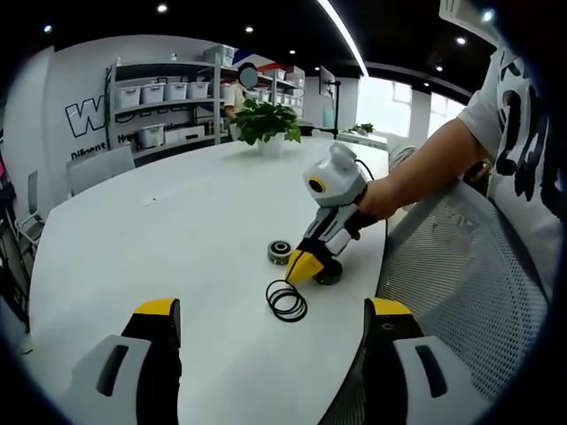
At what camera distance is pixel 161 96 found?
5.011 ft

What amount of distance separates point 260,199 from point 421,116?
18.889ft

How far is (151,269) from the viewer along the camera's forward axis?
0.253m

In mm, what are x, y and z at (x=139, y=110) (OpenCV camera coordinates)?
(-1650, -1242, 1483)

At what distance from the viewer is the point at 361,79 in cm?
402.3

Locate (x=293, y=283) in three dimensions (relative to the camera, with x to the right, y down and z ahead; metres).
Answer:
(0.019, 0.091, 0.237)

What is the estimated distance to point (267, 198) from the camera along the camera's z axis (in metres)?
0.493

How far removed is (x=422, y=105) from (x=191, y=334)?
6142mm

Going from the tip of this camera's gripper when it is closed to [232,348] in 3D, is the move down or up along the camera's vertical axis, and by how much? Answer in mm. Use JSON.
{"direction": "down", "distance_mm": 90}

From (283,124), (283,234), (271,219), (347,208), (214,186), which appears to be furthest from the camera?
(283,124)

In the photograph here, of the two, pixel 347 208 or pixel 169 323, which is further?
pixel 347 208

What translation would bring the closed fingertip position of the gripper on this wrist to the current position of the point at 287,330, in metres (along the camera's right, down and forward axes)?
(0.006, 0.077, 0.076)

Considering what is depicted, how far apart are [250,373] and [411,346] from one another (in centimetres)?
16.7

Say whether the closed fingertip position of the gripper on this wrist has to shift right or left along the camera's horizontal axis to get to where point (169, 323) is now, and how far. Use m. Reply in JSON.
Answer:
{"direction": "left", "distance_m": 0.058}

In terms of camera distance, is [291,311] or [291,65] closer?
[291,311]

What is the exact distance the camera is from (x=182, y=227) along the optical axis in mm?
362

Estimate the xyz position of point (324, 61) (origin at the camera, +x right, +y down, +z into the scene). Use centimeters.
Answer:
(127.1, -432.3, 383.1)

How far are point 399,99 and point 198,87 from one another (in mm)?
5068

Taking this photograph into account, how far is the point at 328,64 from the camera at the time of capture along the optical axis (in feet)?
13.071

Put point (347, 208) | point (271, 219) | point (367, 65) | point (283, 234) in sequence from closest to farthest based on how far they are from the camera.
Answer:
point (347, 208) < point (283, 234) < point (271, 219) < point (367, 65)

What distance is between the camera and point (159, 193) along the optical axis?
1.705 ft

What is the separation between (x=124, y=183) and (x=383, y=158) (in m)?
1.565

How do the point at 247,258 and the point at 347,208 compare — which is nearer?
the point at 347,208

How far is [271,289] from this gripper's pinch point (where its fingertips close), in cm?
13.9

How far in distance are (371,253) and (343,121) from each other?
550.9cm

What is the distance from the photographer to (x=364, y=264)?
0.291m

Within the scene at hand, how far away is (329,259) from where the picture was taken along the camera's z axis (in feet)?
0.771
